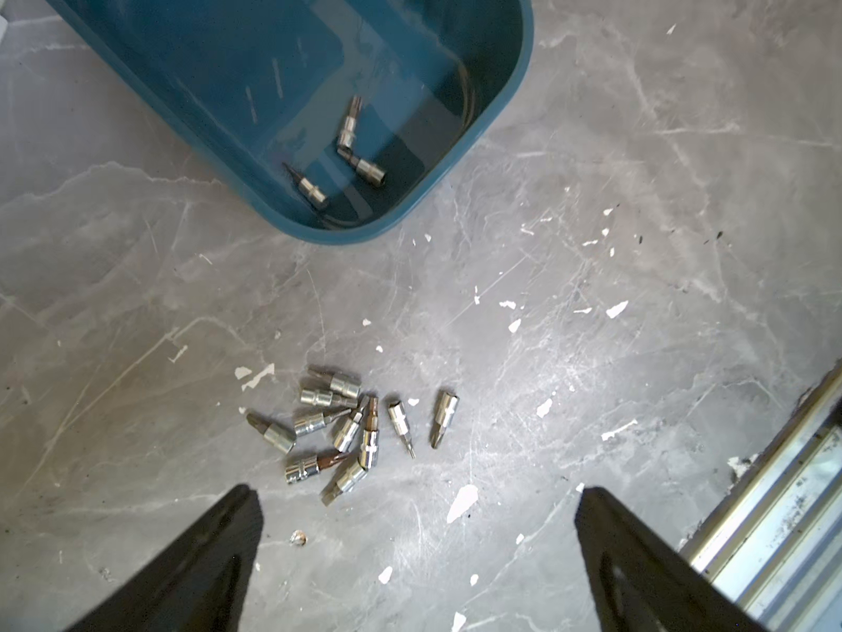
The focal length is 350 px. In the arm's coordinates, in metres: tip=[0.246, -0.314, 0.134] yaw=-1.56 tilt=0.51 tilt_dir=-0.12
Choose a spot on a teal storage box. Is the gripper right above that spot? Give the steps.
Teal storage box: at (180, 54)
Going straight down, the gripper lands at: (398, 401)
Offset right in the image ≈ -0.135 m
Offset up in the image ≈ 0.199 m
Image right, in the arm's axes = (cos(yaw), sin(yaw)) = (cos(-1.56), sin(-1.56)) = (0.011, -1.000)
Image up, in the arm's axes = (-sin(yaw), cos(yaw)) = (1.000, 0.011)
Move = offset right * image right + offset up * image up = -0.135 * (0.011, -1.000) + 0.199 * (1.000, 0.011) = (0.198, 0.137) m
Goal = tip + move = (0.246, -0.314) + (0.198, 0.137) = (0.444, -0.177) m
Length of the move = sqrt(0.198^2 + 0.137^2) = 0.241 m
Lined up (within 0.02 m)? 0.241 >= 0.02, so no
